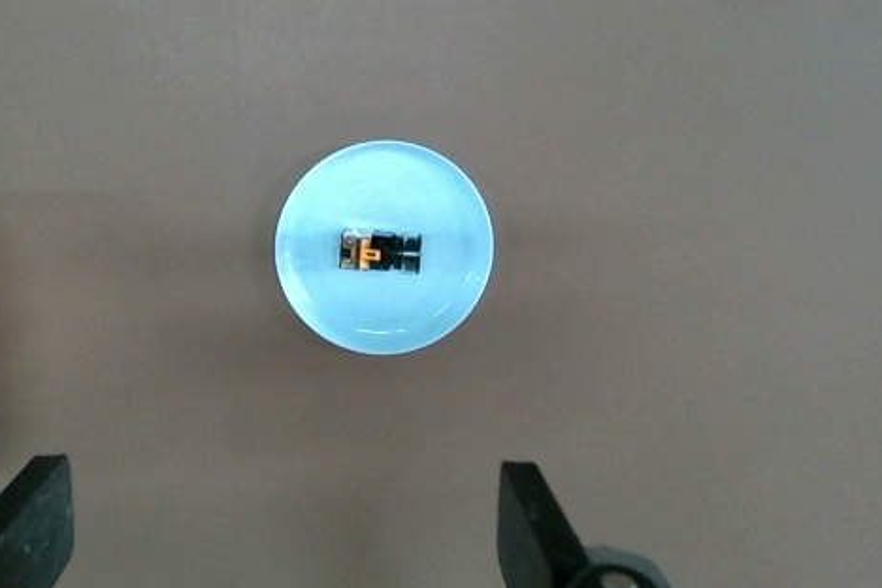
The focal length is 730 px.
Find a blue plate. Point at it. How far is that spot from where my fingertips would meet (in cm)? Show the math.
Where the fingertips would meet: at (292, 479), depth ≈ 16.4 cm
Blue plate: at (400, 187), depth ≈ 62.7 cm
Forward = object depth - fingertip depth = 62.7 - 16.4 = 46.3 cm
Right of the fingertips ≈ 6.2 cm
Down from the fingertips ≈ -8.2 cm
Distance = √(forward² + right² + down²) = √(46.3² + 6.2² + (-8.2)²) = 47.4 cm
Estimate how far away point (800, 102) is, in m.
0.63
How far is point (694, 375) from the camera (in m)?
0.66
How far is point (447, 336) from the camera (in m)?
0.65
